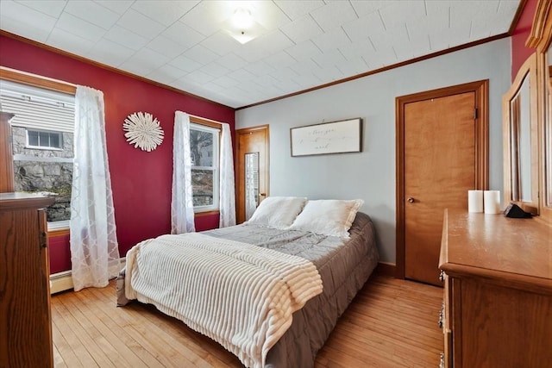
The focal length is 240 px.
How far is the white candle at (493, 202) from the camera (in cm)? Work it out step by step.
Edge pixels: (492, 190), (492, 214)
Real size ≈ 16.7 cm
Apparent size = 214 − 190 = 24 px
Depth = focal length × real size / apparent size = 240 × 16.7 / 24 = 167.0 cm
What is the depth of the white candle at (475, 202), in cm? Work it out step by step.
Edge pixels: (475, 189), (475, 213)
Real size ≈ 17.5 cm
Apparent size = 213 − 189 = 24 px
Depth = focal length × real size / apparent size = 240 × 17.5 / 24 = 175.0 cm
